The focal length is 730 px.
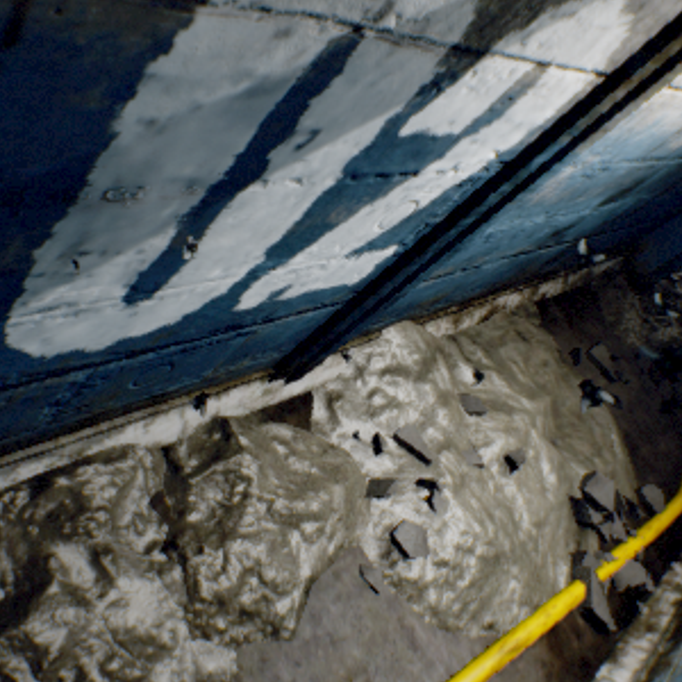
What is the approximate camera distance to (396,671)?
2.45 m

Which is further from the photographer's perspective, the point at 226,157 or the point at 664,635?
the point at 664,635

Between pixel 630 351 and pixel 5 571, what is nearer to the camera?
pixel 5 571

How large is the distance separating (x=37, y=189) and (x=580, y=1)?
93 centimetres

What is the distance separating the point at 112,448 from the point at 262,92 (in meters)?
1.42

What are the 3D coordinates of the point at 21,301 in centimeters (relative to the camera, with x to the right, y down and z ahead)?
(-50, -7, 115)

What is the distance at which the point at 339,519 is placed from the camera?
8.28 feet

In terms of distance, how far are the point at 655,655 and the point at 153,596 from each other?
2.19 m

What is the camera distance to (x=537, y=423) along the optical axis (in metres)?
3.48

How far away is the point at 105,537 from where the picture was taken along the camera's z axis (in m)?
2.05

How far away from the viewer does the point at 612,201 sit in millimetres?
3113

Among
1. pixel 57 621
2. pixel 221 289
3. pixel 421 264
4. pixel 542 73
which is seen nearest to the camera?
pixel 542 73

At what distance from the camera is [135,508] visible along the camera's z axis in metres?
2.15

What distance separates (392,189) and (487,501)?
71.2 inches

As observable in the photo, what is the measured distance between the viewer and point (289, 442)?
8.54 ft

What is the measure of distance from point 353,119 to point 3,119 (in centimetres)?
57

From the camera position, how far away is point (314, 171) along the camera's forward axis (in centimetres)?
128

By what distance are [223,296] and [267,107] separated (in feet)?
2.22

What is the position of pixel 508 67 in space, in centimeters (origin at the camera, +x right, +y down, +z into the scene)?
(30, -50, 130)

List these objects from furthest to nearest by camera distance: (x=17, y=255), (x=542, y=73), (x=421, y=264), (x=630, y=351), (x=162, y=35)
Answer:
(x=630, y=351) → (x=421, y=264) → (x=542, y=73) → (x=17, y=255) → (x=162, y=35)

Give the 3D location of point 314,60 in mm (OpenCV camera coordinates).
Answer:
(-34, -379, 962)

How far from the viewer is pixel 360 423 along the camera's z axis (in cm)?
284

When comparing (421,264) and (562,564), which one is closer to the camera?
(421,264)
